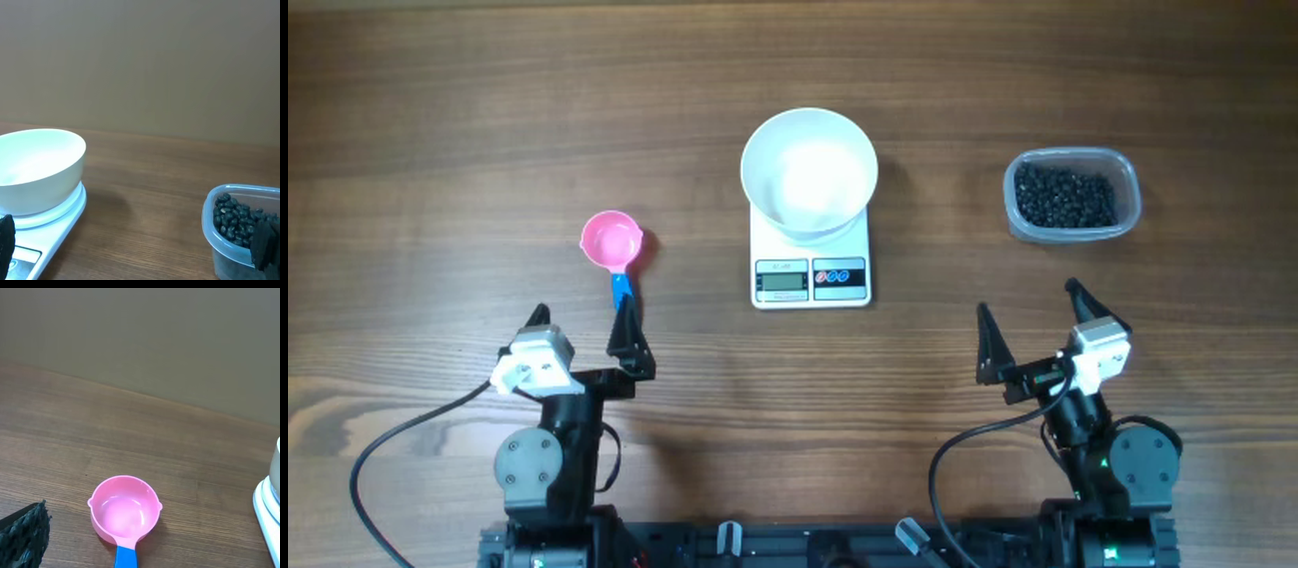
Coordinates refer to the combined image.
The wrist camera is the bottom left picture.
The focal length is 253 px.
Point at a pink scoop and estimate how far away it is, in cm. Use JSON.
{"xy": [125, 512], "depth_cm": 29.5}
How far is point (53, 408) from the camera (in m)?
0.458
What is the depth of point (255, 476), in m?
0.441
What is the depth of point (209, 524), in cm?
32.1
